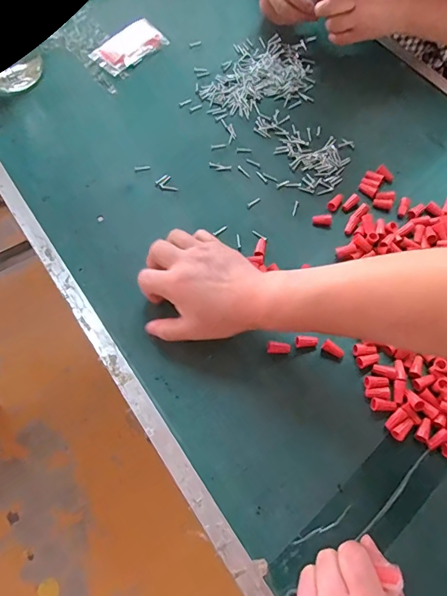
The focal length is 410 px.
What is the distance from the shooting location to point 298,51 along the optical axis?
621mm

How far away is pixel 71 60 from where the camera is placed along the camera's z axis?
0.608 m

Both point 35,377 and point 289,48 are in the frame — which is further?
point 35,377

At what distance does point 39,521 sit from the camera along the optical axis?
101.2 centimetres

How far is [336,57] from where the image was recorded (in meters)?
0.613

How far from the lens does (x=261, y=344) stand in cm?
43.3

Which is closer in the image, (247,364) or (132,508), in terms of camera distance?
(247,364)

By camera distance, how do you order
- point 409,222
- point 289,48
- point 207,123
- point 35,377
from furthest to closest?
1. point 35,377
2. point 289,48
3. point 207,123
4. point 409,222

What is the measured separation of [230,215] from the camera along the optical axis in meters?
0.499

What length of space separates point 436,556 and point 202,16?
0.764 meters

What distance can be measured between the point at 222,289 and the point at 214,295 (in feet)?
0.034

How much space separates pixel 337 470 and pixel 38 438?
3.107ft

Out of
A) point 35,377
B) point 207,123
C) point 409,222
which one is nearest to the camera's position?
point 409,222

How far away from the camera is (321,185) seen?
0.518 meters

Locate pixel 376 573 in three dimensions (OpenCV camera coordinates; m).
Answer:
(0.117, 0.210, 0.314)

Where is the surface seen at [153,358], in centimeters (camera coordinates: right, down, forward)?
(-7.3, 6.2, 42.7)

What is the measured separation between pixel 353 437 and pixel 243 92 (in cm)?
47.0

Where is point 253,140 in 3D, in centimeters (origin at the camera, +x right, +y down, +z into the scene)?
(4.0, -20.9, 54.6)

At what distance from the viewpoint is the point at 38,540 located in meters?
0.996

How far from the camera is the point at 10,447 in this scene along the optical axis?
1.079 metres

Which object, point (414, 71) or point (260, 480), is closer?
point (260, 480)

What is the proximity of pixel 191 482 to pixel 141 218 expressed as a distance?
301 millimetres

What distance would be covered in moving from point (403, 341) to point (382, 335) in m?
0.015
